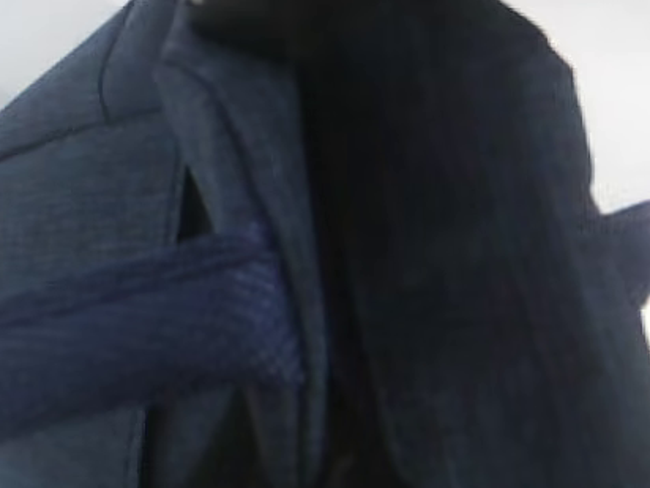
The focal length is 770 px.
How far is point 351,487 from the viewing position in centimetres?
8.7

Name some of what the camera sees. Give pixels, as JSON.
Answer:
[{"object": "padded handle", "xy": [38, 362]}]

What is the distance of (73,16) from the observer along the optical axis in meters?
0.305

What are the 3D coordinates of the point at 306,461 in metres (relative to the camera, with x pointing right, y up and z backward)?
(-0.002, -0.026, -0.092)

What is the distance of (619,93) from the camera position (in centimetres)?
39.0

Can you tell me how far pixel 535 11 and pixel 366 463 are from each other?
0.333 meters

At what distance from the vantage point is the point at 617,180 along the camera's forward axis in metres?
0.384

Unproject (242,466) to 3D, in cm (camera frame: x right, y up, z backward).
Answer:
(-1.0, -2.6, -9.0)

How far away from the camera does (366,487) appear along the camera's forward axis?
8.7cm

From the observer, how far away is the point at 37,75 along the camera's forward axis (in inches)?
11.69

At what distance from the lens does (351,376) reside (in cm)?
11.1

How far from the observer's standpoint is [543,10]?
0.382m
